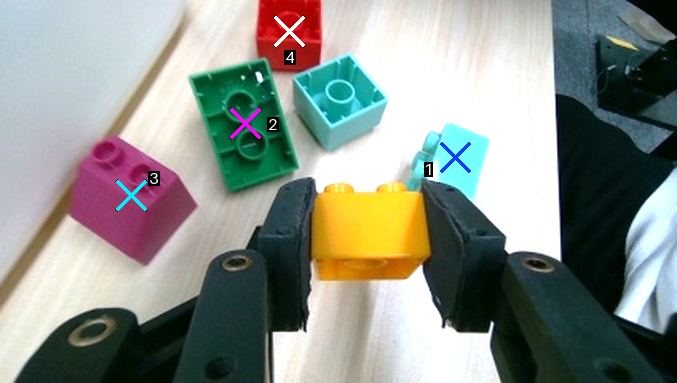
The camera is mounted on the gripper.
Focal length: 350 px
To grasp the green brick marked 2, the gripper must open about 31 mm.
